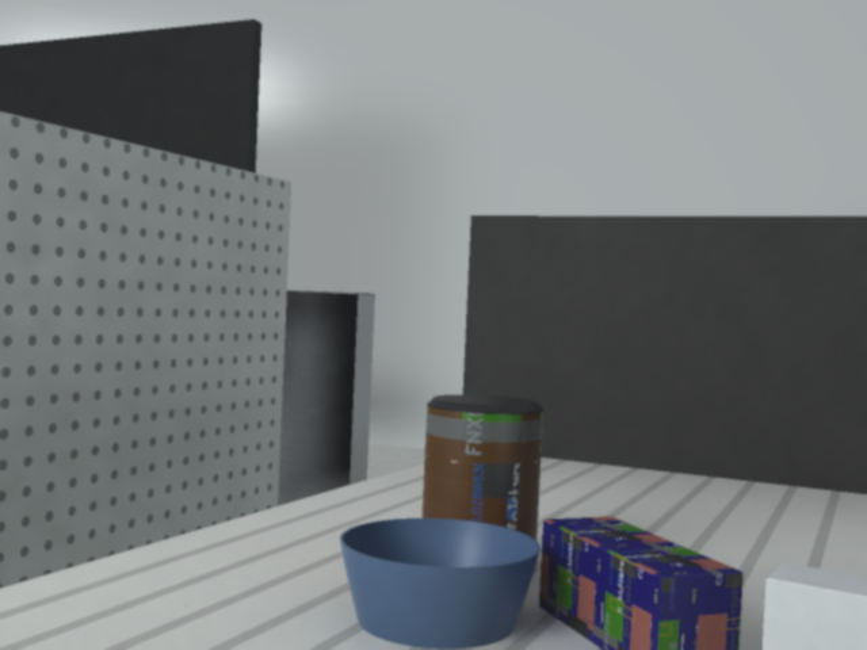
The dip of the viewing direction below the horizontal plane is 1°.
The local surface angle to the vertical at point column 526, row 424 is 0°.
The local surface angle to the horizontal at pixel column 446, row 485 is 90°.
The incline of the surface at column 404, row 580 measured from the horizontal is 77°.
